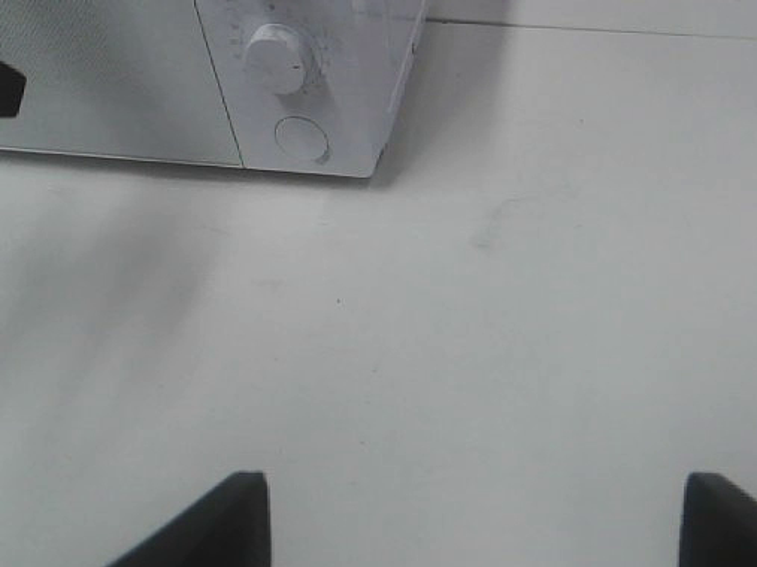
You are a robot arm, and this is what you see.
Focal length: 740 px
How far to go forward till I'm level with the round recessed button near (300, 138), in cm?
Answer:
41.2
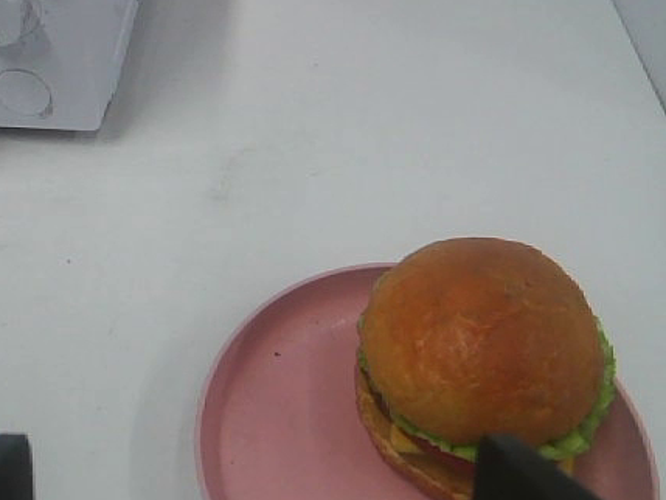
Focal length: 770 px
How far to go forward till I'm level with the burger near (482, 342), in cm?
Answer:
16.5
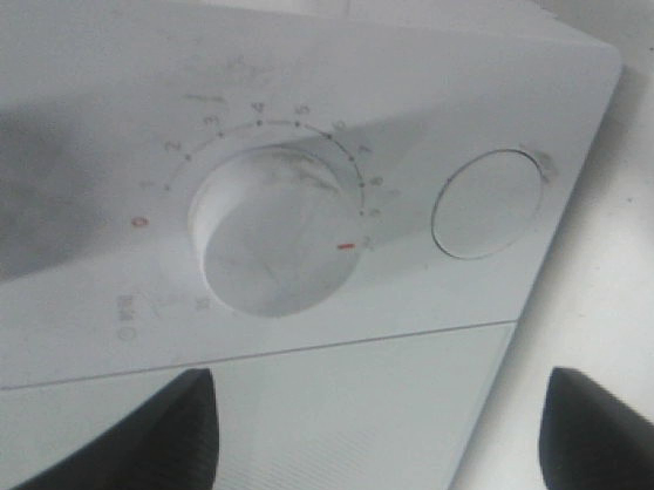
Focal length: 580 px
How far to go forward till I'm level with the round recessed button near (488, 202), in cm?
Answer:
5.6
